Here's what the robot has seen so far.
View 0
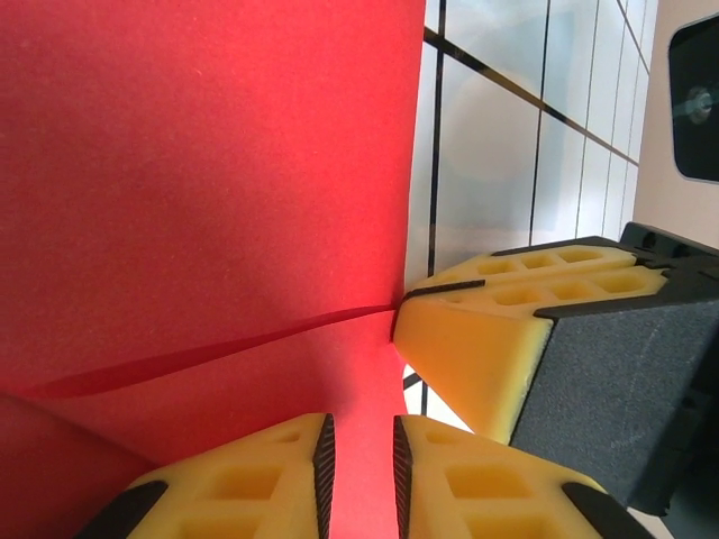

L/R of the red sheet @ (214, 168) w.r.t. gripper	left
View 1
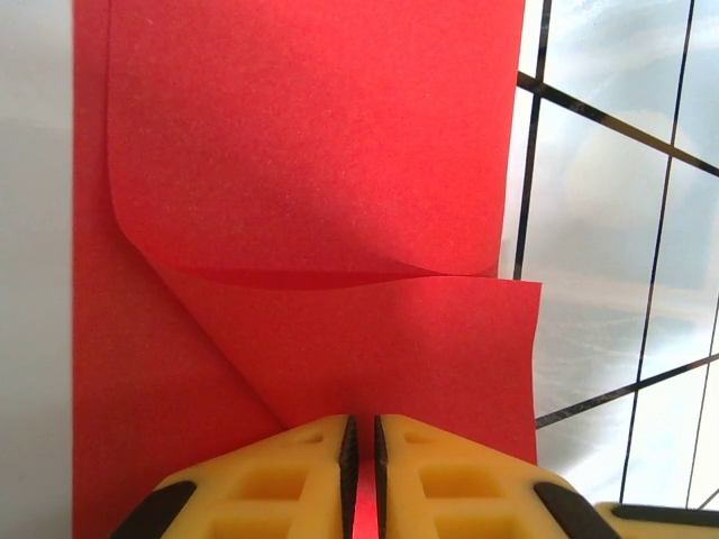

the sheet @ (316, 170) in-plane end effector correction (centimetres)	0.9 left, 5.3 up
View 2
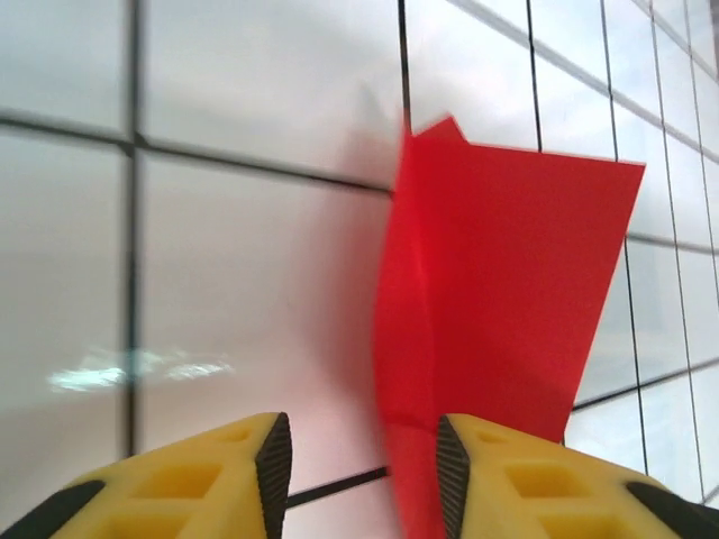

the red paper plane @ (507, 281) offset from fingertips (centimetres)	4.9 right, 0.2 up, 6.5 forward
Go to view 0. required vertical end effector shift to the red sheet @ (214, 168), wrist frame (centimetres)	5.5 up
